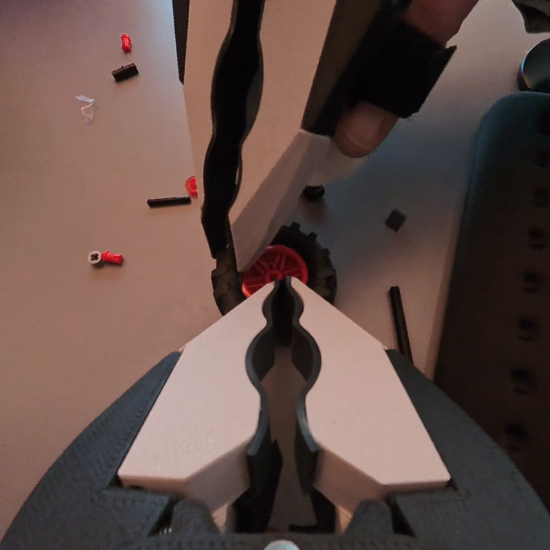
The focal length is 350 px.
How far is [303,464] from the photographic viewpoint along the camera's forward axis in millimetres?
71

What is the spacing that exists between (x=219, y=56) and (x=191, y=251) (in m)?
0.090

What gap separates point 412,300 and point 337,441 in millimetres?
115

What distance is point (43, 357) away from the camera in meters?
0.172

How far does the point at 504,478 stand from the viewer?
58 mm

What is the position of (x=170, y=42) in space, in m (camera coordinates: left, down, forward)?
(0.070, -0.153, 0.261)

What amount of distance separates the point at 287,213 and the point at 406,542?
110 millimetres

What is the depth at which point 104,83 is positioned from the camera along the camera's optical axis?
0.824 ft

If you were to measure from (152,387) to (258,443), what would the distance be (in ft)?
0.103

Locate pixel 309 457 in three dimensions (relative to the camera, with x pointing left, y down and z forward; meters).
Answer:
(-0.007, 0.038, 0.066)

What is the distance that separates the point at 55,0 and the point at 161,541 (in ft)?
1.223

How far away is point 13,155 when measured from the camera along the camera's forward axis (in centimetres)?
23.2

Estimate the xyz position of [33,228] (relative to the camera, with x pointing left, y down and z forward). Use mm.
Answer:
(137, -24, 207)

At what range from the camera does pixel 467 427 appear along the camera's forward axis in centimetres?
6.8

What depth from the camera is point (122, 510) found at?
55mm

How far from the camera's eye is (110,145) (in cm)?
22.8

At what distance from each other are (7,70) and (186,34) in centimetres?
20.5

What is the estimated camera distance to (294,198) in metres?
0.131
